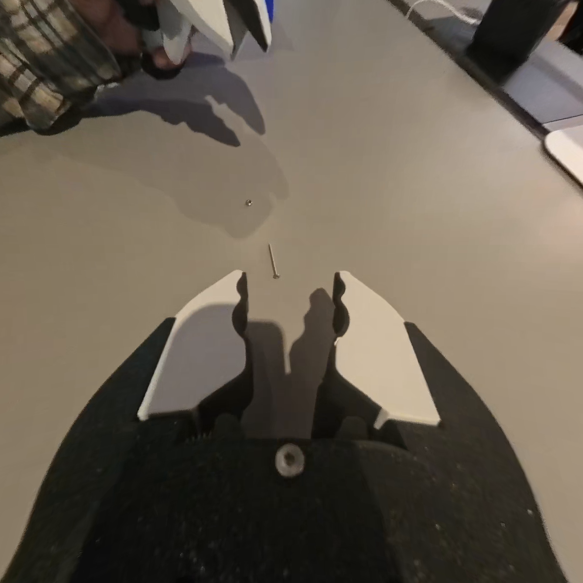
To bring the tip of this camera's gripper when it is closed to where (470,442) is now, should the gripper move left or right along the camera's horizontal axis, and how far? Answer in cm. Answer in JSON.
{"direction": "right", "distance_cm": 4.1}

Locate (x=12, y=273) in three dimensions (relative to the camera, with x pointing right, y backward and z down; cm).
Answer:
(-21.0, -18.4, -1.4)

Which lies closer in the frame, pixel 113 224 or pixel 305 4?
pixel 113 224

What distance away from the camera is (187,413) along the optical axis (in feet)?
0.200

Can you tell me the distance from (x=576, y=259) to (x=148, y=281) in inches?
13.46

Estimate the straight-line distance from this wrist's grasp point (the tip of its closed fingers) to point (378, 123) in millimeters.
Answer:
233

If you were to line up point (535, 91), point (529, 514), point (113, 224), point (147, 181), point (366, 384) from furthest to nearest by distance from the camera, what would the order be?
point (535, 91) → point (147, 181) → point (113, 224) → point (366, 384) → point (529, 514)

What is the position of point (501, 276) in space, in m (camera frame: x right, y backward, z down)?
(0.165, -0.192, -0.012)

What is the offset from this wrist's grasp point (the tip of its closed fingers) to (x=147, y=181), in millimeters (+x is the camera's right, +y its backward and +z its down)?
(-132, -82, -92)

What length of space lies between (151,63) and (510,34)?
0.432 metres

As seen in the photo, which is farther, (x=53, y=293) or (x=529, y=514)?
(x=53, y=293)

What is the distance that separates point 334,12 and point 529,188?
1.281 ft

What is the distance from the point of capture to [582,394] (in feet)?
0.519

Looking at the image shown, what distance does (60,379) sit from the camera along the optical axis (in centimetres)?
15.5

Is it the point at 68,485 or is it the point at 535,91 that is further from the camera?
the point at 535,91

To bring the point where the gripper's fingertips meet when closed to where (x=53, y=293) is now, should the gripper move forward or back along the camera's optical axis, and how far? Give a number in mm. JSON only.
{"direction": "forward", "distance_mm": 35}

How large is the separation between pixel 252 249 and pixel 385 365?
0.486 feet

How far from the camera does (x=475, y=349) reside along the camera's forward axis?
0.169 meters

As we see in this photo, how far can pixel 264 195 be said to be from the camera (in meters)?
0.221

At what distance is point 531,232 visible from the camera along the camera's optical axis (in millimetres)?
211

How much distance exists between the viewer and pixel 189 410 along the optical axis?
0.061m

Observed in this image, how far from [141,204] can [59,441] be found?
17.8 centimetres

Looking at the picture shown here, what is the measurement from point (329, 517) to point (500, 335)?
193 mm

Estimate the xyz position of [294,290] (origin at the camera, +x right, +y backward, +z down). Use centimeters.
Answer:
(0.2, -18.4, -0.1)

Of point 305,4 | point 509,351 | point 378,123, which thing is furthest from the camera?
point 305,4

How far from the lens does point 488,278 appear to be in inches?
7.54

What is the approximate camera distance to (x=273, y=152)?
244 mm
